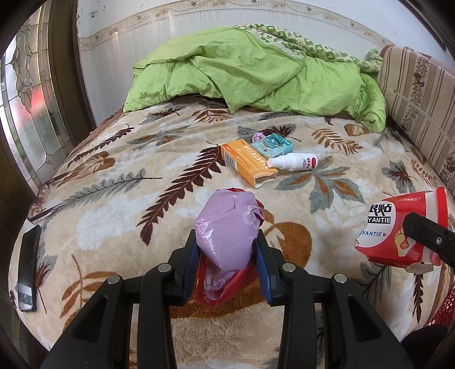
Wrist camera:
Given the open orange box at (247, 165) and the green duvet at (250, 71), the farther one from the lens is the green duvet.
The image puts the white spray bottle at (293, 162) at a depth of 25 cm.
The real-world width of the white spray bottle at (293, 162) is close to 3 cm.
